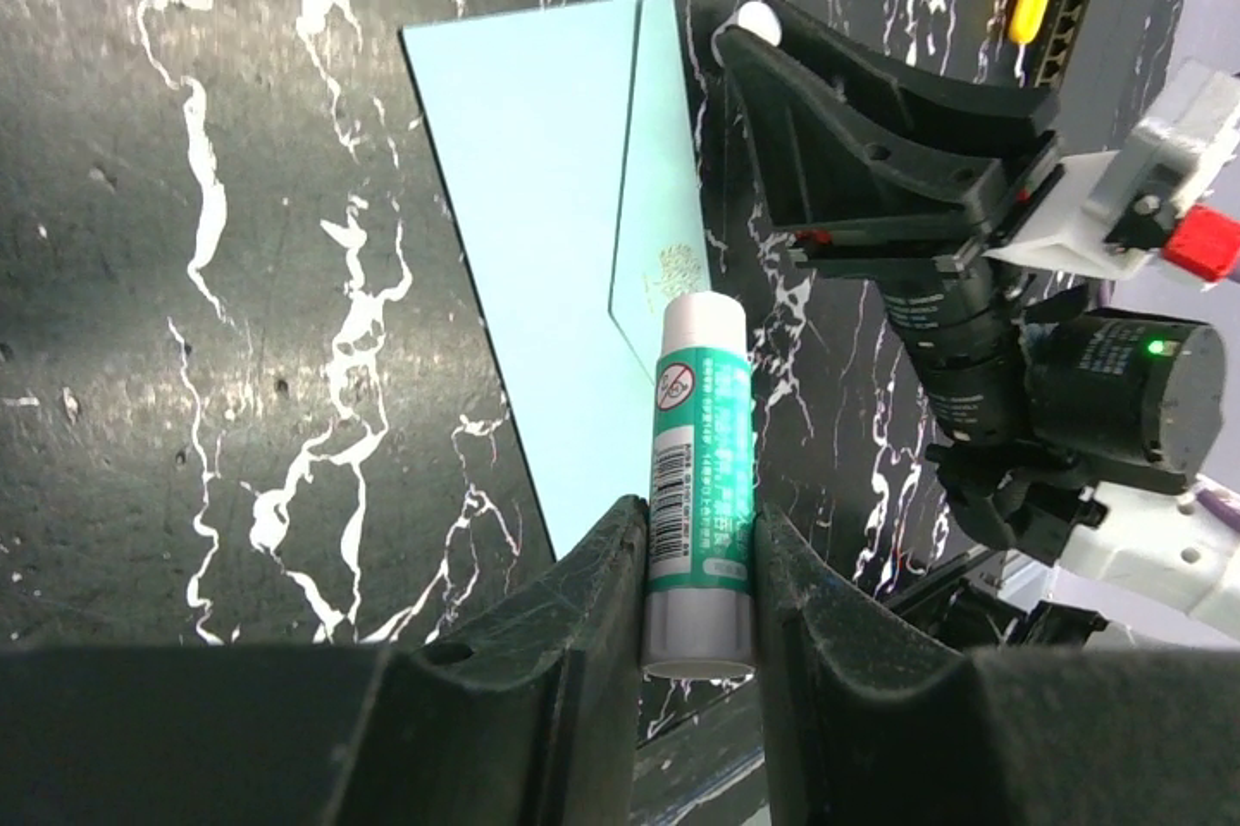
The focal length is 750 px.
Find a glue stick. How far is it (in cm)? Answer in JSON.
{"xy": [700, 532], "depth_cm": 12.6}
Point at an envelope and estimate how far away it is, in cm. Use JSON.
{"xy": [553, 93], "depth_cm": 26.2}
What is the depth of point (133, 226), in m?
0.19
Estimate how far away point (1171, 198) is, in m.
0.22
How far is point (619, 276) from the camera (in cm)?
30.4
